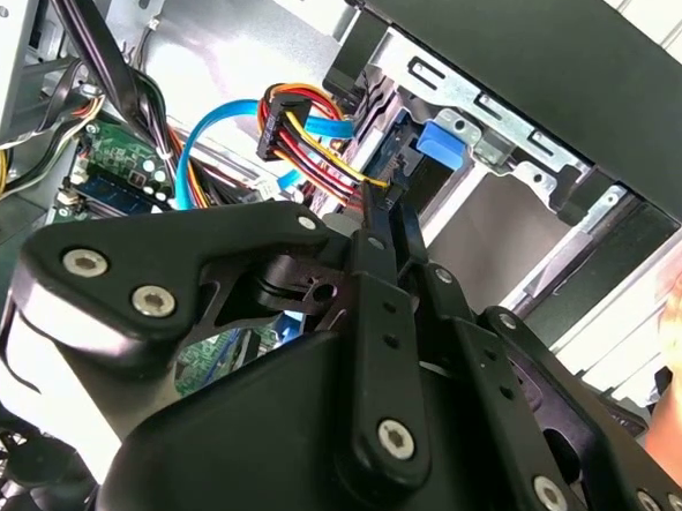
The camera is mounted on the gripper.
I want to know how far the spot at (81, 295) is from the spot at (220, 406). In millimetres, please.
approx. 26 millimetres
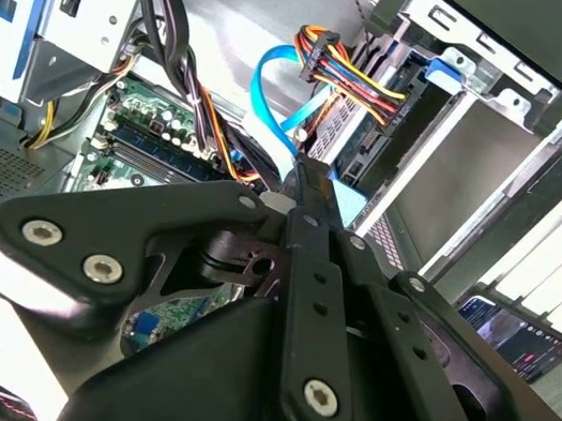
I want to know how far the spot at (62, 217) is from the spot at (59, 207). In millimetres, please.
approx. 3 millimetres
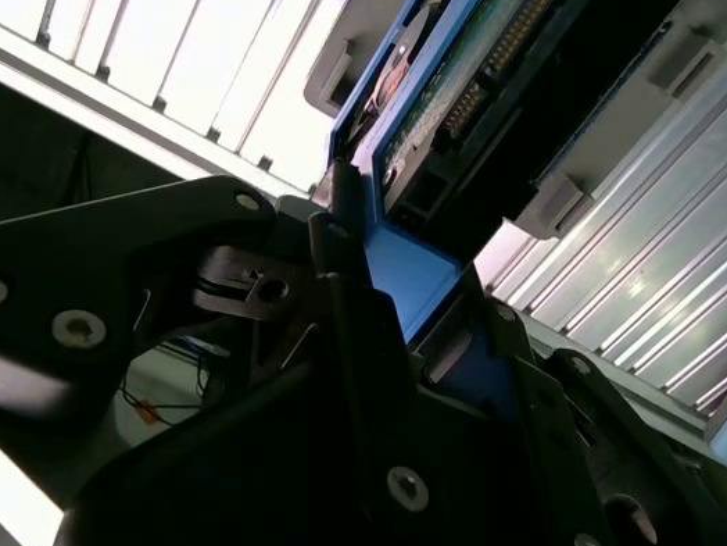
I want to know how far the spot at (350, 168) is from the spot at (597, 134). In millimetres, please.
approx. 264 millimetres
